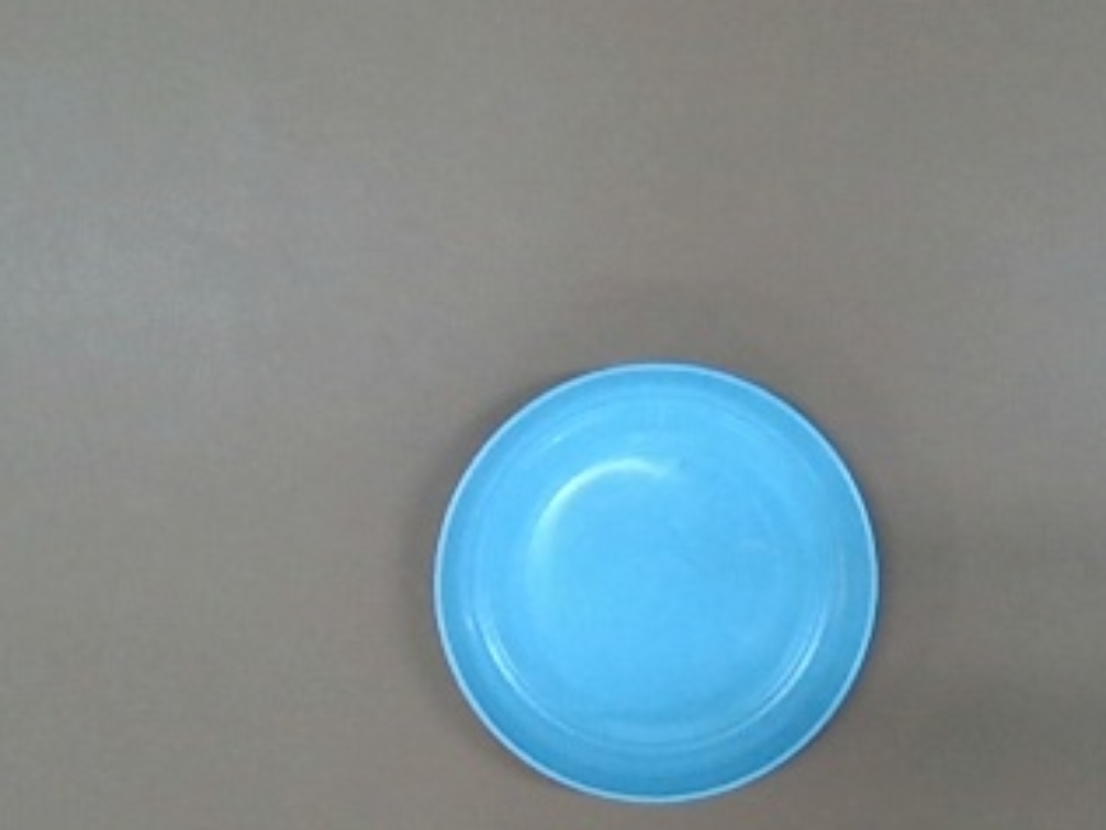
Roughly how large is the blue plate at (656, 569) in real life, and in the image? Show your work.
True size ≈ 20.0 cm
Edge pixels: (435, 583), (876, 583)
Size in the image = 876 - 435 = 441 px
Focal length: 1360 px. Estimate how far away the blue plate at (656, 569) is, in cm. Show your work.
Depth = focal length · true size / size in the image = 1360 · 20.0 / 441 = 61.7 cm
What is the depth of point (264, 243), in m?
0.616
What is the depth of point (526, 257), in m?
0.622
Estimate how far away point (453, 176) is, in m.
0.617
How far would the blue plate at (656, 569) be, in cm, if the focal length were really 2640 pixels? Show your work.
Depth = focal length · true size / size in the image = 2640 · 20.0 / 441 = 119.7 cm
